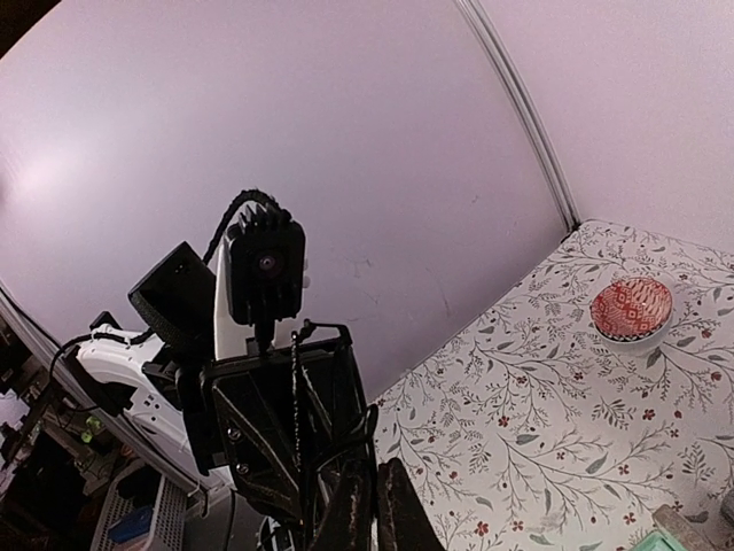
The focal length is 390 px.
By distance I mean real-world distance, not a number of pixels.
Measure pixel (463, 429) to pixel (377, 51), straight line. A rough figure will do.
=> around 639 millimetres
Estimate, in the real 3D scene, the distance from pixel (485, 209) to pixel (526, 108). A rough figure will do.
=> around 230 millimetres
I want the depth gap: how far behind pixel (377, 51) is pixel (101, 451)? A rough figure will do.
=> around 395 millimetres
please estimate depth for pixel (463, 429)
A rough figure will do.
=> around 541 millimetres
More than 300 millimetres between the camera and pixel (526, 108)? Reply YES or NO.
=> YES
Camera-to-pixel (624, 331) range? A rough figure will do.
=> around 459 millimetres
